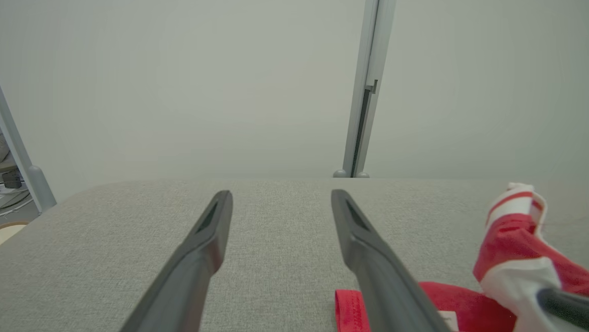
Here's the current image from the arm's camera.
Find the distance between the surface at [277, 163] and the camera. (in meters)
About 0.761 m.
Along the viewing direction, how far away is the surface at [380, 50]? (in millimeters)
About 639 mm.
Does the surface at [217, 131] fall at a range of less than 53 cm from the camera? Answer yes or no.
No.
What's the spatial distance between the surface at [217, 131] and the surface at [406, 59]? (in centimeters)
About 53.7 cm.
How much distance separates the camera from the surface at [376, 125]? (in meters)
About 0.714 m.
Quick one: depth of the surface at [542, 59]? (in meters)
About 0.647 m.
